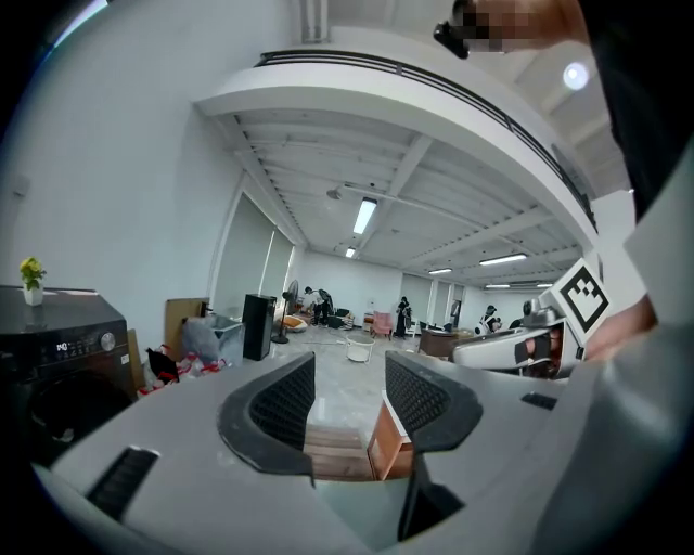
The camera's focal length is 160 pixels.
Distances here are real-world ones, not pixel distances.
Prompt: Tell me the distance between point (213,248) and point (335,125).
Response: 1.92 m.

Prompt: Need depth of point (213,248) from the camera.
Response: 1.62 m.

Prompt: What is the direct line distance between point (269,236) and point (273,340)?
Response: 2.35 m.

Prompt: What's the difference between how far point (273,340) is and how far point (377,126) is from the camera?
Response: 2.04 m.

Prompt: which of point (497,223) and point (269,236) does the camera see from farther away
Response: Point (269,236).

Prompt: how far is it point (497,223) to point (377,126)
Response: 2.47 m.

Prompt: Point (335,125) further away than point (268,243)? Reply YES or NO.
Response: NO.

